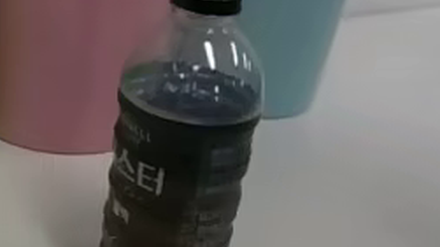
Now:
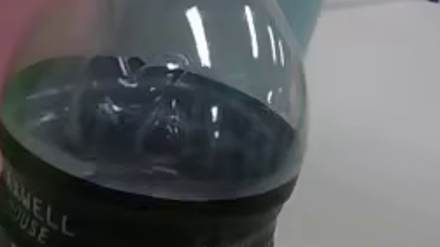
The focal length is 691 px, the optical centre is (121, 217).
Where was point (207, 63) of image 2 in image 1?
[213, 67]
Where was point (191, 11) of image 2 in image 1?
[206, 43]
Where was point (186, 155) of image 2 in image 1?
[201, 105]
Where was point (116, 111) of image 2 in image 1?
[171, 86]
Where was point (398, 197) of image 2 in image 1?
[389, 160]
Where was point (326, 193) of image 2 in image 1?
[334, 156]
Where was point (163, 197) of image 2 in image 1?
[191, 123]
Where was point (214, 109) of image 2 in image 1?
[216, 87]
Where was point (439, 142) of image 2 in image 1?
[435, 124]
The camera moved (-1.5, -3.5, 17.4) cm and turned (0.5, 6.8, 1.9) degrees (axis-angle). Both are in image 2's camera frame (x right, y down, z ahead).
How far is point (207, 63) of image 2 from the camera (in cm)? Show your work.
Same point in image 1: (213, 67)
Lens distortion: small
With the camera's turn undone = (213, 67) rotated by (-0.5, -6.8, -1.9) degrees = (126, 73)
Shift in x = 126 - 207 = -81 px
Pixels from centre = 126 - 121 = 5 px
Depth = (focal length × move right - pixels from centre × move ahead) / shift = (691 × (-1.5) - 5 × 17.4) / (-81) = (-1036.5 - 87) / (-81) = -1123.5 / (-81) = 13.9 cm
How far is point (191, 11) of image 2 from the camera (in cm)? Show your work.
Same point in image 1: (206, 43)
Lens distortion: small
With the camera's turn undone = (206, 43) rotated by (-0.5, -6.8, -1.9) degrees = (118, 49)
Shift in x = 118 - 191 = -73 px
Pixels from centre = 118 - 121 = -3 px
Depth = (focal length × move right - pixels from centre × move ahead) / shift = (691 × (-1.5) - (-3) × 17.4) / (-73) = (-1036.5 - (-52.2)) / (-73) = -984.3 / (-73) = 13.5 cm
